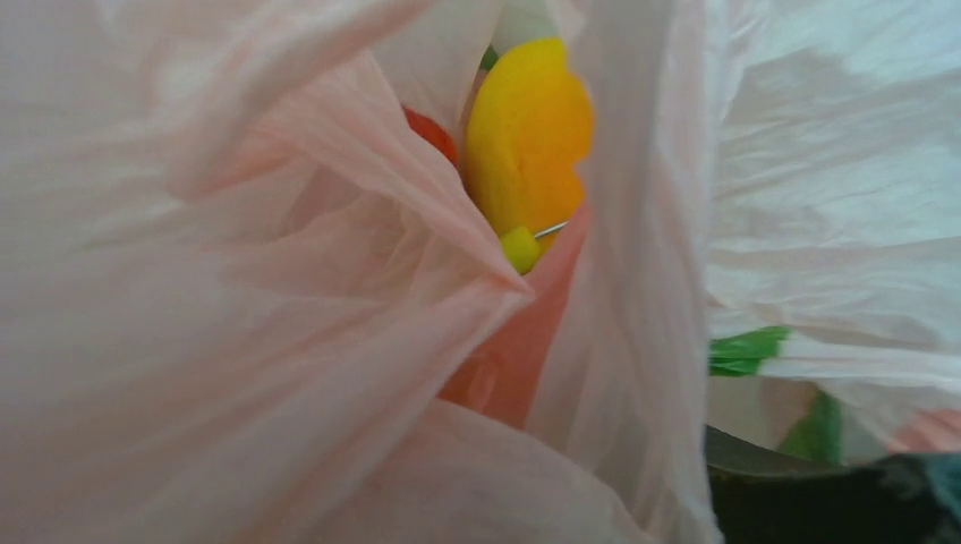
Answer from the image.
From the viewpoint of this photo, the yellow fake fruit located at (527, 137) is 20.9 centimetres away.
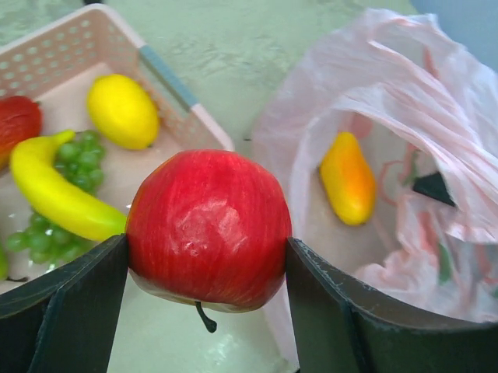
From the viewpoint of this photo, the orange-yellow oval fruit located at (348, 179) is 40.5 centimetres away.
